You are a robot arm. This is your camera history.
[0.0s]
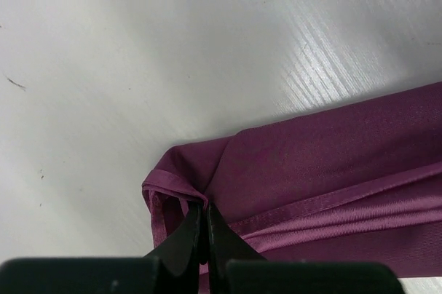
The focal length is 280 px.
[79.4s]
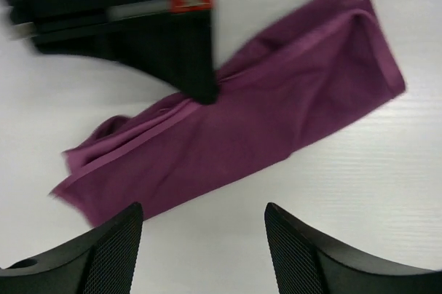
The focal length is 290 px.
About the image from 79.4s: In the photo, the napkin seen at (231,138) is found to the right of the gripper.
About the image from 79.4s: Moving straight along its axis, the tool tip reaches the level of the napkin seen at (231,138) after three inches.
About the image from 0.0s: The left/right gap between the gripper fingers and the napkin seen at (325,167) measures two inches to the right.
